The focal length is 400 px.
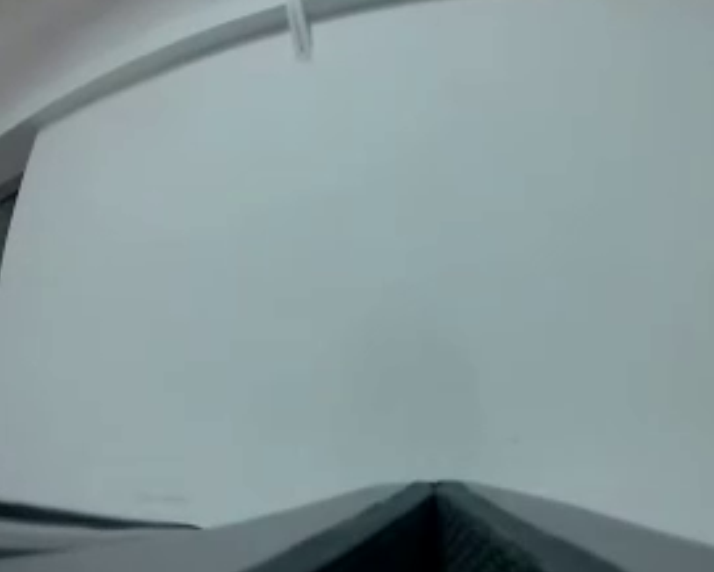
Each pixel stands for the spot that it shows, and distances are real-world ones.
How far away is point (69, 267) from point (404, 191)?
0.86m

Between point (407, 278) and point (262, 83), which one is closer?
point (407, 278)

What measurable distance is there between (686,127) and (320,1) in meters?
0.93

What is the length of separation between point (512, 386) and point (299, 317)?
1.259ft

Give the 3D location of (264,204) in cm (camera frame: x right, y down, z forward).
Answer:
(-19.0, -16.4, 80.8)

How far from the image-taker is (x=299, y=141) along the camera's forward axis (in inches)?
32.72

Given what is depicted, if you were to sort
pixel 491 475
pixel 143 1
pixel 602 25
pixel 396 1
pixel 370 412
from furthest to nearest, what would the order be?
1. pixel 143 1
2. pixel 396 1
3. pixel 602 25
4. pixel 370 412
5. pixel 491 475

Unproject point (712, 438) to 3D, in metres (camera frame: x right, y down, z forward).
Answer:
(0.548, 0.252, 0.448)

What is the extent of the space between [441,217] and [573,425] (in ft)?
1.36

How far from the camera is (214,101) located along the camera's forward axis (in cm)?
95.2

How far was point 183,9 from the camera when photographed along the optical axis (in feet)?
3.50

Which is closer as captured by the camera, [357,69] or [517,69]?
[517,69]

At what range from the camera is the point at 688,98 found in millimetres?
604

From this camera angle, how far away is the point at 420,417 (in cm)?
60.5

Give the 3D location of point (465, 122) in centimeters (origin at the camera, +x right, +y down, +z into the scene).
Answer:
(20.7, -32.8, 73.2)

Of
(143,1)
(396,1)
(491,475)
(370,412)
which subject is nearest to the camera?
(491,475)

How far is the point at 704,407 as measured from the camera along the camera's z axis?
46.6 centimetres

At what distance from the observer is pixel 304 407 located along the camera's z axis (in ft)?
2.19

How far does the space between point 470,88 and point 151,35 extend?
38.96 inches

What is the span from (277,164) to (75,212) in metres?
0.63

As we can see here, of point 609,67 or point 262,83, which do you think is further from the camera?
point 262,83

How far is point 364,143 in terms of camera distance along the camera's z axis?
782mm

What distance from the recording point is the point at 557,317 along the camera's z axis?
0.58 m
